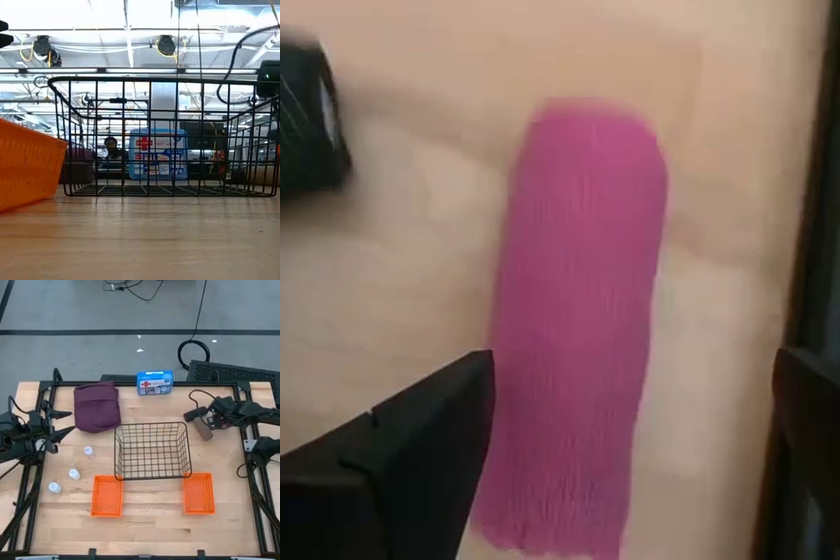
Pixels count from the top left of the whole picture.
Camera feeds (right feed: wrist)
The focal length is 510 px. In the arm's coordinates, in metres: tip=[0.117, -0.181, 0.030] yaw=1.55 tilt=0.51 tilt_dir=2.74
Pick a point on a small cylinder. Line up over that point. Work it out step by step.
Small cylinder: at (574, 318)
Spot straight below the gripper: (612, 366)
Gap right in the picture ≈ -0.010 m
Gap up in the picture ≈ 0.011 m
Picture right, in the arm's axes = (cos(yaw), sin(yaw)) = (cos(1.55), sin(1.55)) = (0.021, 1.000)
Picture up, in the arm's axes = (-sin(yaw), cos(yaw)) = (-1.000, 0.021)
Move = gap right × picture right + gap up × picture up = -0.010 × (0.021, 1.000) + 0.011 × (-1.000, 0.021) = (-0.011, -0.010) m
Goal = tip + move = (0.117, -0.181) + (-0.011, -0.010) = (0.106, -0.191) m
Distance to move = √((-0.011)² + (-0.010)²) = 0.015 m
Lined up before moving (within 0.02 m)? 0.015 < 0.02, so yes
